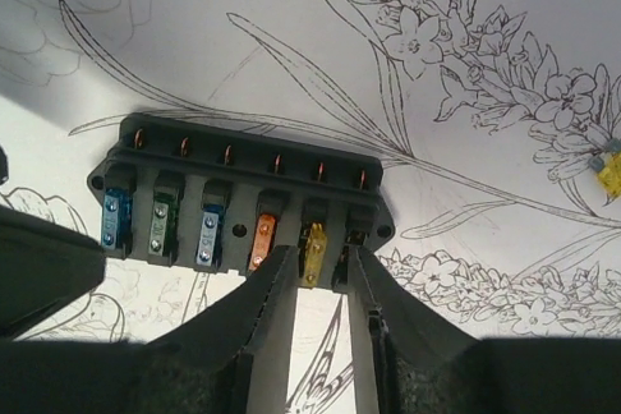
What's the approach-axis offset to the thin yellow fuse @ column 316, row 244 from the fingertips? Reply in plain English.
Ignoring sideways offset, the thin yellow fuse @ column 316, row 244 is ahead of the fingertips along the gripper's pointing direction by 1.4 cm.
